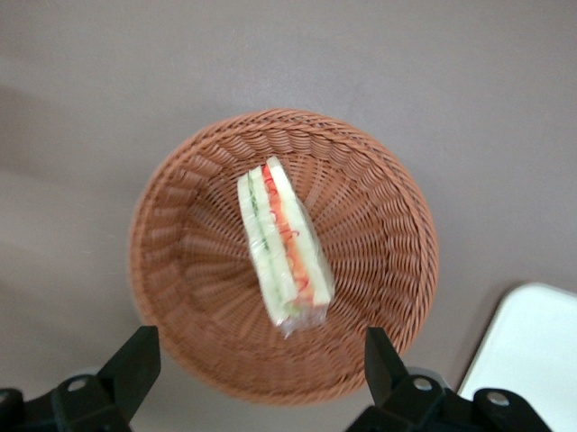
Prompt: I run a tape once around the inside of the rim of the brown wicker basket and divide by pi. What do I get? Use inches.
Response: Around 10.7 inches.

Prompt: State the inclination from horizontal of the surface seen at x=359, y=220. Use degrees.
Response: Around 8 degrees.

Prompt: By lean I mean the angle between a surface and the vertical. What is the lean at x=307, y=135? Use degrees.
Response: Around 22 degrees.

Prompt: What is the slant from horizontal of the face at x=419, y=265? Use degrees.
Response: Around 65 degrees.

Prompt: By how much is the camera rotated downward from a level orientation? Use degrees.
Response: Around 80 degrees.

